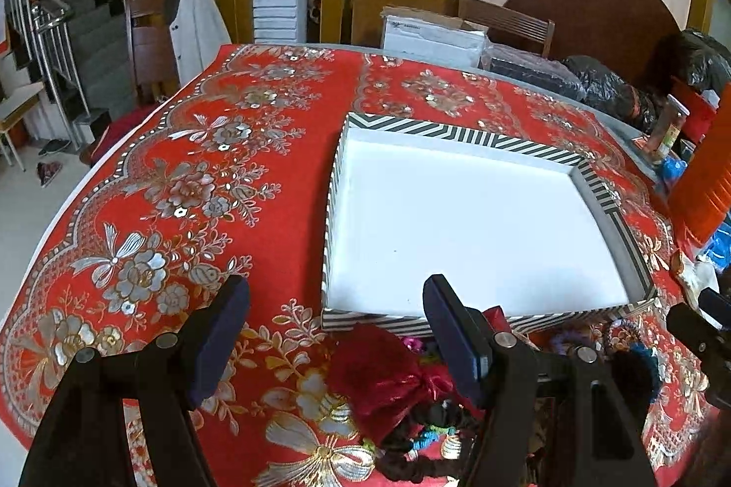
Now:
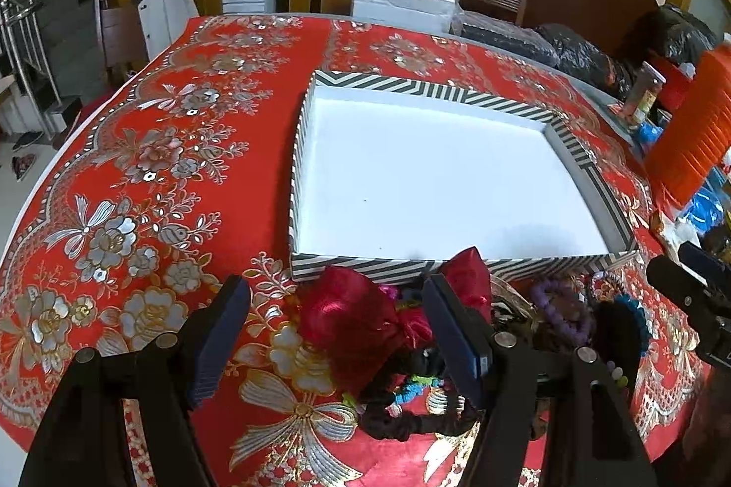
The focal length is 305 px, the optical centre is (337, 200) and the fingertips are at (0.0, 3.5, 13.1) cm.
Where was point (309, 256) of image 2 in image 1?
[341, 311]
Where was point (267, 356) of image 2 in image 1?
[294, 400]
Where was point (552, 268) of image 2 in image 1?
[572, 321]
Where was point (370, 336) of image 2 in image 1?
[394, 388]
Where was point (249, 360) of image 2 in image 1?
[275, 403]
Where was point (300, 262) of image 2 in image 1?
[332, 316]
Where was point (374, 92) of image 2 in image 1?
[407, 136]
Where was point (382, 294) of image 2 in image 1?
[408, 351]
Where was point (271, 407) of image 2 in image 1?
[293, 447]
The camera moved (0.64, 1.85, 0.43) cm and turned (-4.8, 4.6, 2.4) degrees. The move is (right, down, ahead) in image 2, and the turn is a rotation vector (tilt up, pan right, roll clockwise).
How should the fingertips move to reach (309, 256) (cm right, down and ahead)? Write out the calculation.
In image 1: (341, 311)
Lens distortion: too large to triangulate
Depth by eye: about 17.0 cm
Right of the camera = (x - centre x) * depth / focal length = (309 - 337) * 17.0 / 305 = -1.6 cm
Down from the camera = (y - centre y) * depth / focal length = (256 - 200) * 17.0 / 305 = 3.1 cm
Offset = (right, down, depth) - fingertips = (-1.6, 3.1, 17.0) - (0.0, 3.5, 13.1) = (-1.6, -0.4, 3.9) cm
Would closing now pinch that exact spot? no
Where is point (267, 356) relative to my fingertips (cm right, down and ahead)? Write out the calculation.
In image 1: (294, 400)
Lens distortion: too large to triangulate
Depth by eye: about 15.8 cm
Right of the camera: about -4.1 cm
Down from the camera: about 9.1 cm
Offset = (right, down, depth) - fingertips = (-4.1, 9.1, 15.8) - (0.0, 3.5, 13.1) = (-4.1, 5.6, 2.7) cm
Would closing now pinch that exact spot? no
